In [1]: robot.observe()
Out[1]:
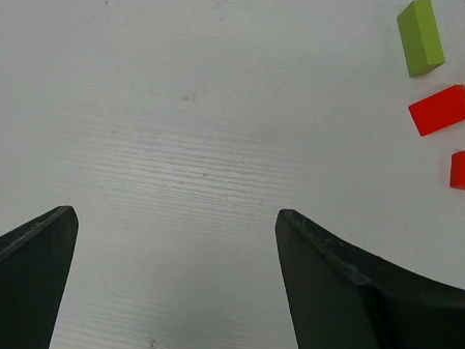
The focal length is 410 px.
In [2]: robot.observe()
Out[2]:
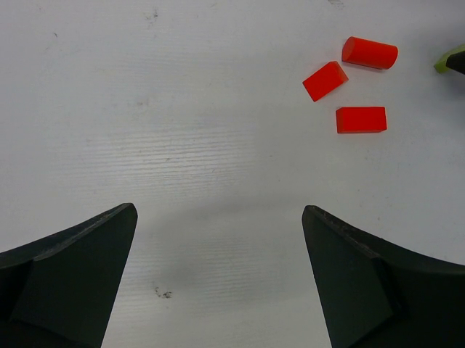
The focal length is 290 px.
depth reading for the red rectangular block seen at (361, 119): 11.5 inches
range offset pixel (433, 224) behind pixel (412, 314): 9.9 inches
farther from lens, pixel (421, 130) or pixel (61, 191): Pixel (421, 130)
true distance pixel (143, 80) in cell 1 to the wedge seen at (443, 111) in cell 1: 8.7 inches
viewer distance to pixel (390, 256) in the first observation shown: 11.8 inches
